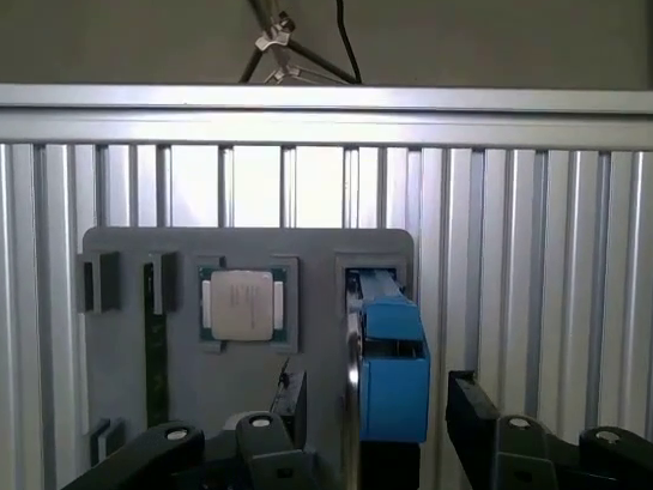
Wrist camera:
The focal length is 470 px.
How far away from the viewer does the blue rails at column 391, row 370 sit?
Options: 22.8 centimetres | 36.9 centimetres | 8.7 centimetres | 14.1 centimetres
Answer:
14.1 centimetres
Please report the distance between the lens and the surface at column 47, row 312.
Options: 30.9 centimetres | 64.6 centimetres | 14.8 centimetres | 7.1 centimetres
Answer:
30.9 centimetres
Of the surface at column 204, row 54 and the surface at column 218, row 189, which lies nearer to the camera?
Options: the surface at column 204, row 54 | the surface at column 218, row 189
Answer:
the surface at column 218, row 189
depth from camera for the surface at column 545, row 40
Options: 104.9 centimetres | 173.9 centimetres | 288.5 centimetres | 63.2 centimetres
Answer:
104.9 centimetres
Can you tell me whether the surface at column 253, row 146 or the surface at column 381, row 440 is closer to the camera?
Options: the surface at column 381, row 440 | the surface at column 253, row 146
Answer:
the surface at column 381, row 440
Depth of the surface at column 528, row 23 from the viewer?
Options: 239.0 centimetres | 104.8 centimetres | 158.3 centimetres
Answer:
104.8 centimetres
